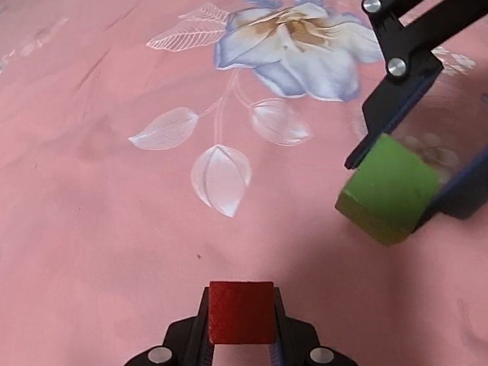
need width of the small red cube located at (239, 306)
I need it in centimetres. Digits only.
2.0
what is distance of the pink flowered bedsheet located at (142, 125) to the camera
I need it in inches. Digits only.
10.1
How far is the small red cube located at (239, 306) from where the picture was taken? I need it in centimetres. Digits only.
9.0
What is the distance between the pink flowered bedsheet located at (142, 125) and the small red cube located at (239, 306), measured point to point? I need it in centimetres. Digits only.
22.2
